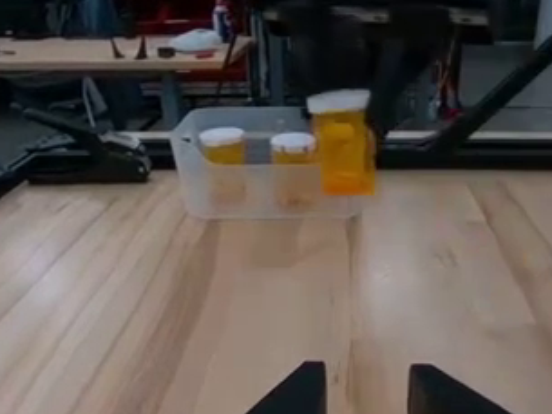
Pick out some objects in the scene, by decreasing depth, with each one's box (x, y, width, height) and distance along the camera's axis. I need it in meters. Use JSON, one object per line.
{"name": "clear plastic bin", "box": [170, 107, 190, 112], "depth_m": 0.573}
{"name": "white round cap", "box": [199, 127, 45, 19], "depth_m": 0.565}

